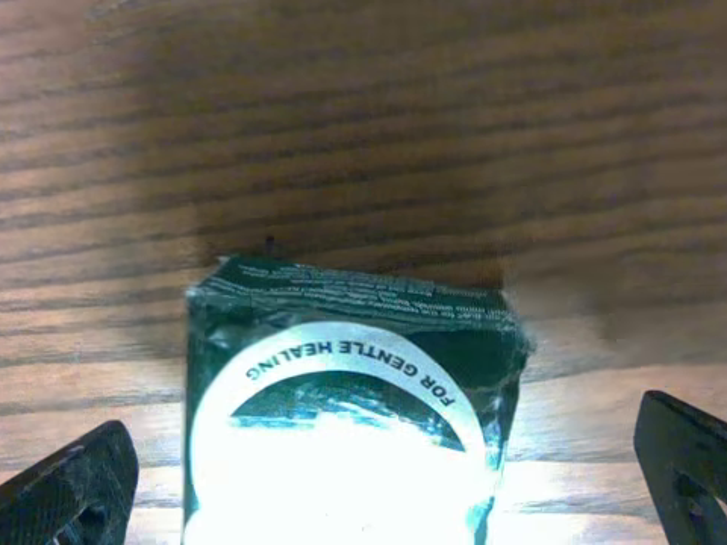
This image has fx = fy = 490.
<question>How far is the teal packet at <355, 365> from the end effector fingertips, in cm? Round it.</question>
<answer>Approximately 2 cm.</answer>
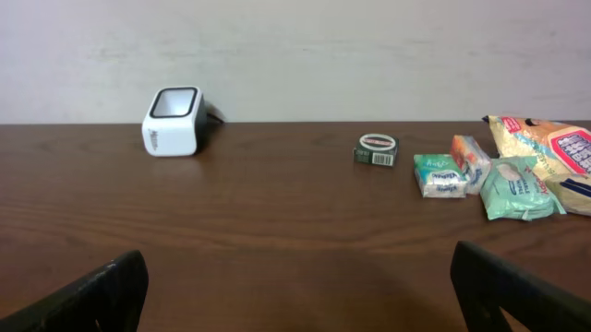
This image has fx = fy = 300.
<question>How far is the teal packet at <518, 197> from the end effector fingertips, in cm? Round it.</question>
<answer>Approximately 36 cm.</answer>
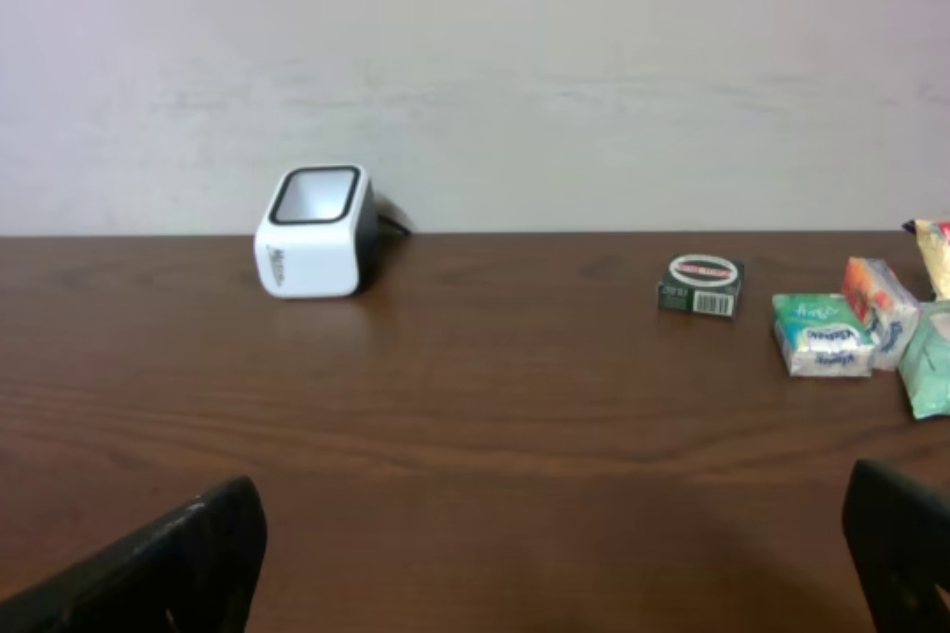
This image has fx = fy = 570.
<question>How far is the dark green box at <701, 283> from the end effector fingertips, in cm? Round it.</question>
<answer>Approximately 39 cm.</answer>
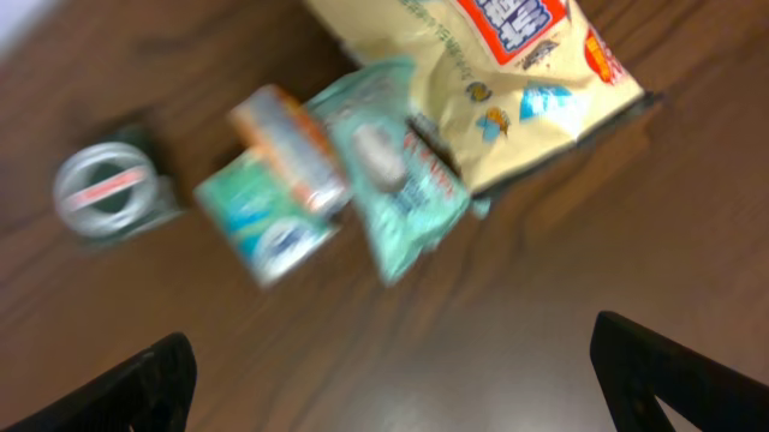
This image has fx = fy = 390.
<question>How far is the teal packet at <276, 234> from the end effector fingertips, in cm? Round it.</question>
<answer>Approximately 16 cm.</answer>
